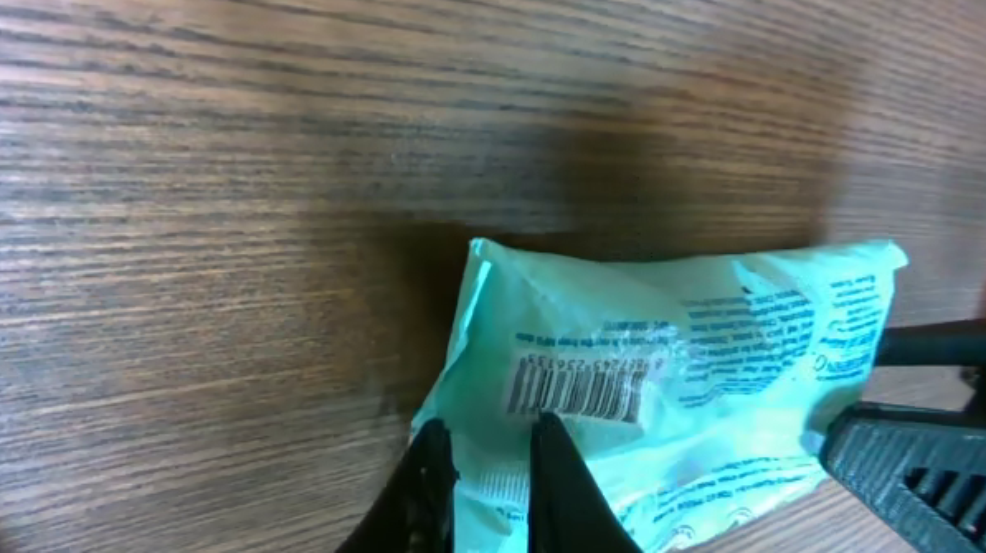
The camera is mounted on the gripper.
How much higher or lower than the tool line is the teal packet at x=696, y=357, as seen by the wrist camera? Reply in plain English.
0.7 centimeters up relative to the gripper axis.
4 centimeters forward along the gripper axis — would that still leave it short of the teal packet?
Nope.
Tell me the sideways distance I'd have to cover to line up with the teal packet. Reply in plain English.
Something like 4.1 centimeters to the right.
